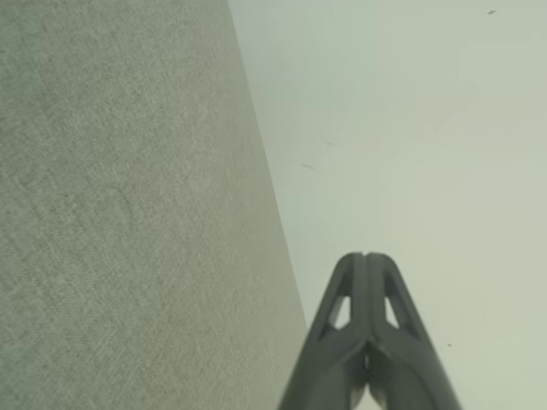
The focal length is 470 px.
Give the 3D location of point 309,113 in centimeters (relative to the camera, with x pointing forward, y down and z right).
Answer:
(54.7, -10.5, 4.3)

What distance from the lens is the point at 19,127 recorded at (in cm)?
18.0

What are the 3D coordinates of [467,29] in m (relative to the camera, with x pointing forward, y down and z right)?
(0.473, -0.183, 0.200)

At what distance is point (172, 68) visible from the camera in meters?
0.296

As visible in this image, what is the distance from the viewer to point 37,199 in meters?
0.183

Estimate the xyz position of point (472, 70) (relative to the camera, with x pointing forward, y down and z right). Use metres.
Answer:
(0.485, -0.144, 0.211)

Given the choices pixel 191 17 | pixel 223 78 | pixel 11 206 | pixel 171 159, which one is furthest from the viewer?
pixel 223 78

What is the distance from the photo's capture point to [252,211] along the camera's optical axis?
0.427 m

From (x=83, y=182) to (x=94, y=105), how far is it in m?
0.035

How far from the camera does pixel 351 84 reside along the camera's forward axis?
20.69 inches

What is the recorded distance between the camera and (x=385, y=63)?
50.9 centimetres

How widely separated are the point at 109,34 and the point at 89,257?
0.105 m

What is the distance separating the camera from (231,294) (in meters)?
0.349

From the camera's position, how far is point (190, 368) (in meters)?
0.276

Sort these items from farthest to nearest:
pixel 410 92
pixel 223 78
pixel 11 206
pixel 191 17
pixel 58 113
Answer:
1. pixel 410 92
2. pixel 223 78
3. pixel 191 17
4. pixel 58 113
5. pixel 11 206

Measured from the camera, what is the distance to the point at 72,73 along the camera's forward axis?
0.680ft

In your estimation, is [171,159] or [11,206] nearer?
[11,206]

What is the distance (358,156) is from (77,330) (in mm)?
413

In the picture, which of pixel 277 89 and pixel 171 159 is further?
pixel 277 89

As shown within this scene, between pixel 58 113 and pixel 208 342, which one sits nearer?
pixel 58 113

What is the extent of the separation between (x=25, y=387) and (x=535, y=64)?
51.0cm

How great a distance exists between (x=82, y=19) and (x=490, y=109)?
420mm

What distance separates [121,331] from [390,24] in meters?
0.417
